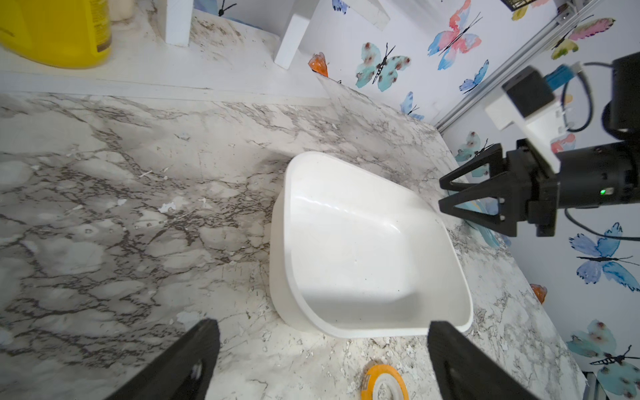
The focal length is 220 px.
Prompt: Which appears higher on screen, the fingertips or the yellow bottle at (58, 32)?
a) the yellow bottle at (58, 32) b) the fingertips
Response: a)

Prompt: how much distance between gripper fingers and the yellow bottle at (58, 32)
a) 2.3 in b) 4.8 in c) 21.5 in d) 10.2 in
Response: d)

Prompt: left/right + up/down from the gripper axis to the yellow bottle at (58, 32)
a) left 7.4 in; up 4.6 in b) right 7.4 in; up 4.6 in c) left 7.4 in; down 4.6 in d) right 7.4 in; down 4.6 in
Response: a)

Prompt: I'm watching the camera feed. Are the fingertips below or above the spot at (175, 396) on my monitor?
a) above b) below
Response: a)

